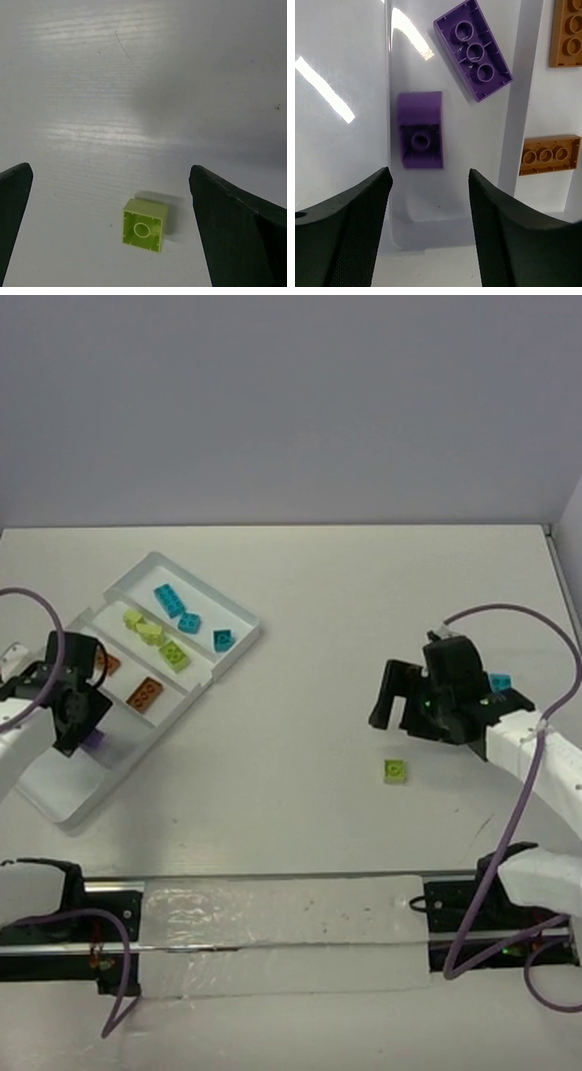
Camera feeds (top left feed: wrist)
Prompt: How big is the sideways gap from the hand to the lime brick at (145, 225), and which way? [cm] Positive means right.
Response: 2.5

